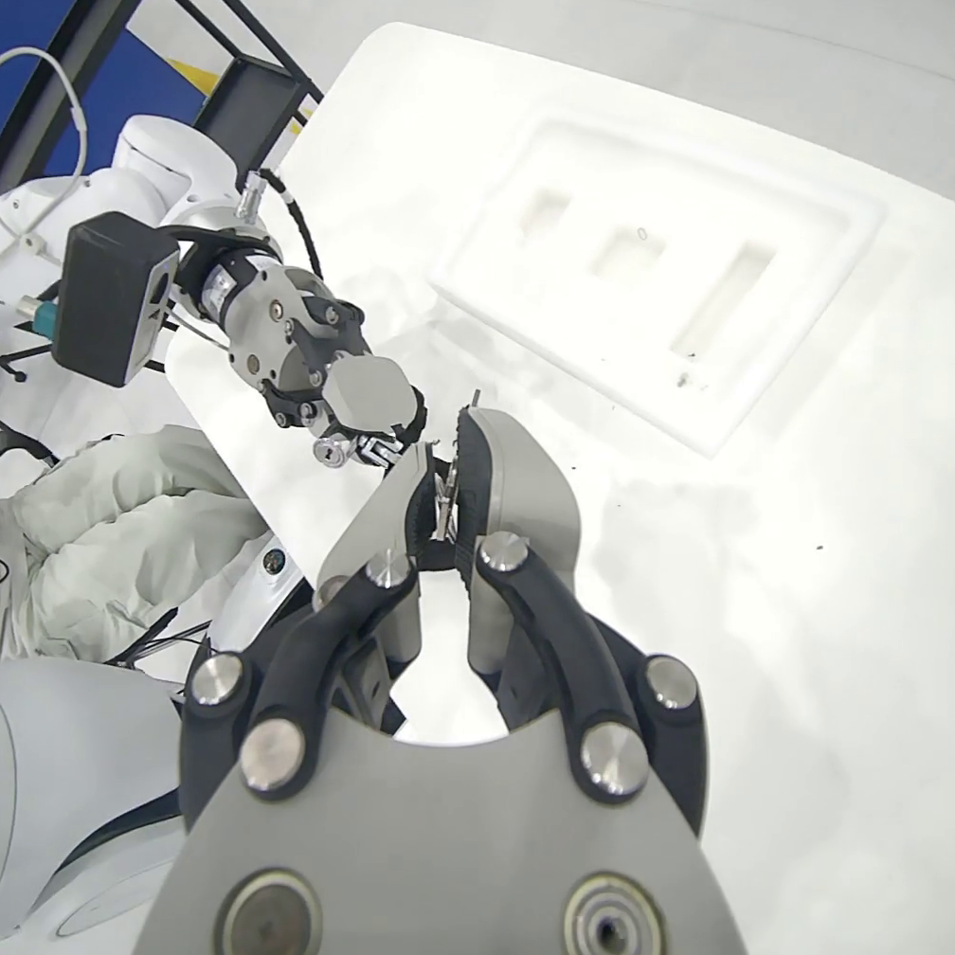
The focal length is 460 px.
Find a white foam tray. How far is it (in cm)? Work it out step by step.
Pixel: (670, 268)
Opposite edges: (577, 377), (717, 148)
Size in pixels = √((717 − 577)² + (377 − 148)²) = 268 px
Real size ≈ 21.6 cm
Distance from the camera = focal length × real size / size in pixels = 460 × 21.6 / 268 = 37.1 cm
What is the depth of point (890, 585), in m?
0.282
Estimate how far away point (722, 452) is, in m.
0.341
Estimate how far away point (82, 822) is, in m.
0.352
